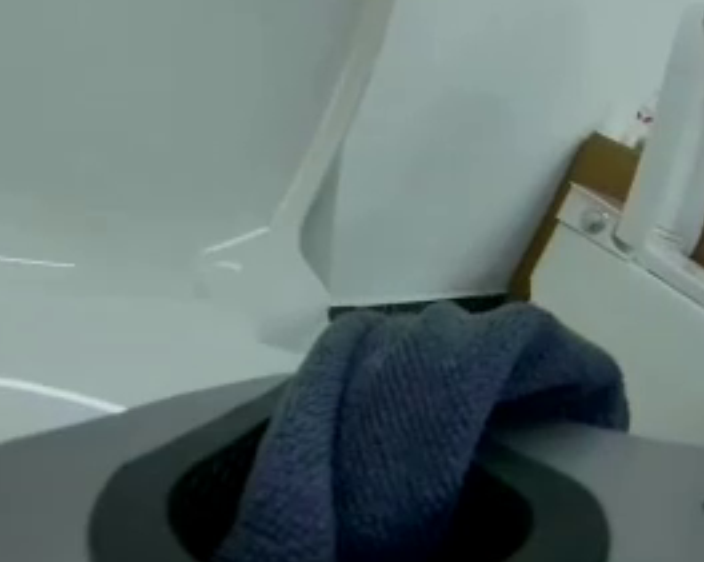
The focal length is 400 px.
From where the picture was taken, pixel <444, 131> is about 27.6 inches away.
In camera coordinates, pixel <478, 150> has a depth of 30.9 inches.
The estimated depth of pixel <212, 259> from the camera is 7.0 inches.
